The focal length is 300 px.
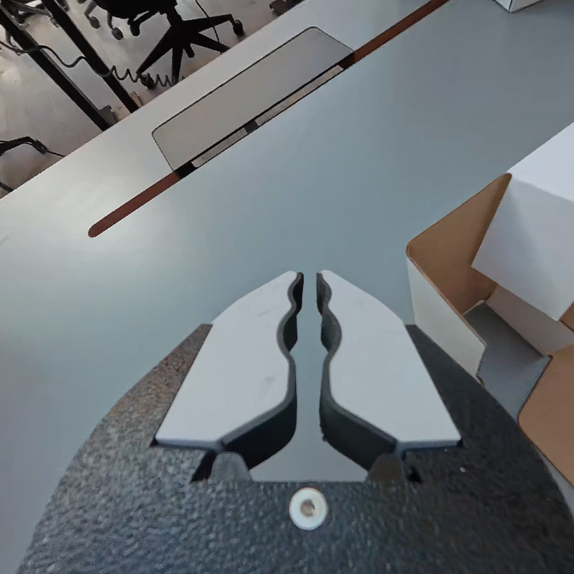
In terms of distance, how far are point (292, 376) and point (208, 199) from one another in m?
0.292

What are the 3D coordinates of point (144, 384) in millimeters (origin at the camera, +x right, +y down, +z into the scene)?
(-34, 24, 77)

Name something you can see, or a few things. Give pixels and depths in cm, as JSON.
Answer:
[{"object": "box", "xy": [560, 251], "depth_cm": 10.5}]

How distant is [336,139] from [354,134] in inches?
0.71

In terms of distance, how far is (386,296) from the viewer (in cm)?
22.7

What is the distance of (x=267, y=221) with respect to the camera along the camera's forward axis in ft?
0.968

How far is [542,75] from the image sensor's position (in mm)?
270

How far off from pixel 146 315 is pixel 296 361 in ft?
0.505

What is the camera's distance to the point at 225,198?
0.325 meters

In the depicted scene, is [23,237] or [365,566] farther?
[23,237]

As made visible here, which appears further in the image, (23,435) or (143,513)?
(23,435)

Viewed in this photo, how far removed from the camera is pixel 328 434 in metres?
0.073

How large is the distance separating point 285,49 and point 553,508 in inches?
19.79

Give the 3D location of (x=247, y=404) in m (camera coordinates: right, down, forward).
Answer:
(-0.009, 0.027, 0.070)

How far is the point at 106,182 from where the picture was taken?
39.9cm

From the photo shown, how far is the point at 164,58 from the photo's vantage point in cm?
205.7

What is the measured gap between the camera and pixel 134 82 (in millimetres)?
2058
